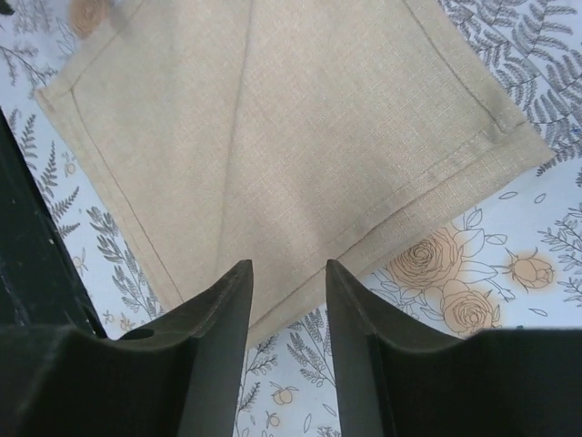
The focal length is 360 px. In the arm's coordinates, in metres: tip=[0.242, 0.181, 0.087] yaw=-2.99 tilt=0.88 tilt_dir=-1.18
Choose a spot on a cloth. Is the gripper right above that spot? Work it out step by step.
Cloth: at (318, 131)
Where the gripper would land: (322, 250)
Offset right in the image ≈ -0.002 m
Offset up in the image ≈ 0.072 m
Image right, in the arm's axes = (cos(yaw), sin(yaw)) = (cos(-2.99), sin(-2.99)) = (-0.989, -0.151)
Image up, in the arm's axes = (-sin(yaw), cos(yaw)) = (0.151, -0.989)
Move = offset right × image right + offset up × image up = -0.002 × (-0.989, -0.151) + 0.072 × (0.151, -0.989) = (0.013, -0.071) m
Target = tip + move = (0.242, 0.181) + (0.013, -0.071) = (0.255, 0.110) m
Distance to move = √(0.013² + (-0.071)²) = 0.072 m
Lined up (within 0.02 m)? 0.072 ≥ 0.02, so no
